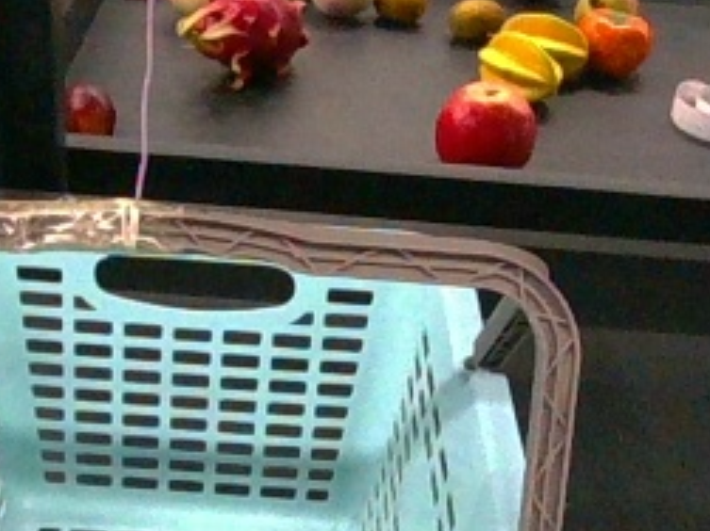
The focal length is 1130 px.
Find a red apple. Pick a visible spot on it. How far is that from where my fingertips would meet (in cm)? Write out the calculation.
Where the fingertips would meet: at (390, 507), depth ≈ 10.2 cm
Red apple: at (487, 120), depth ≈ 108.3 cm
Forward = object depth - fingertip depth = 108.3 - 10.2 = 98.1 cm
Right of the fingertips ≈ 19.3 cm
Down from the fingertips ≈ -19.4 cm
Distance = √(forward² + right² + down²) = √(98.1² + 19.3² + (-19.4)²) = 101.8 cm
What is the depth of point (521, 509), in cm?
39.1
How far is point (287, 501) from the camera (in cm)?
69.1
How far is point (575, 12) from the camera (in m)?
1.504
